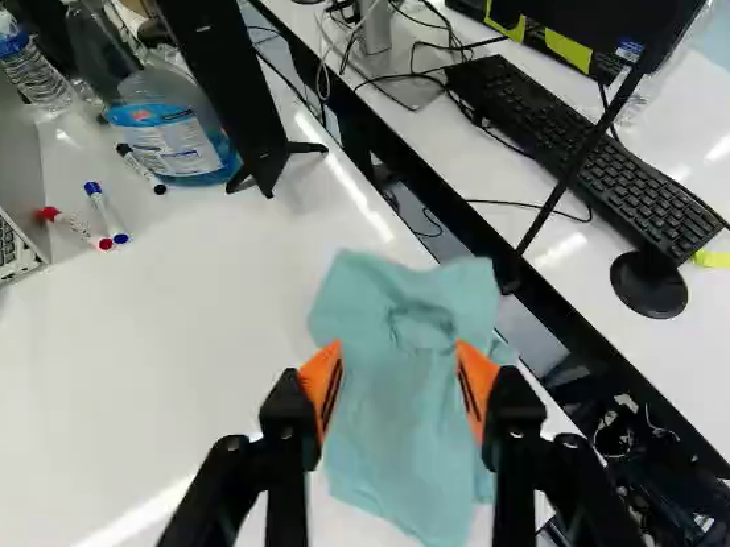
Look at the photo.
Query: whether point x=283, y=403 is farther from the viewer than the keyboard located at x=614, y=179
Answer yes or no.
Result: no
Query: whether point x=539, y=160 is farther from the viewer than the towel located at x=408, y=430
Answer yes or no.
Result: yes
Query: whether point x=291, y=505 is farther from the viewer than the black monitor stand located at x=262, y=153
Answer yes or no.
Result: no
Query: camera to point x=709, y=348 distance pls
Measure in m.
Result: 0.298
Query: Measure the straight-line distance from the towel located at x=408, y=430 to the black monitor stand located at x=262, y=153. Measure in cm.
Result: 32.8
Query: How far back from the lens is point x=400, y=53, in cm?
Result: 57.5
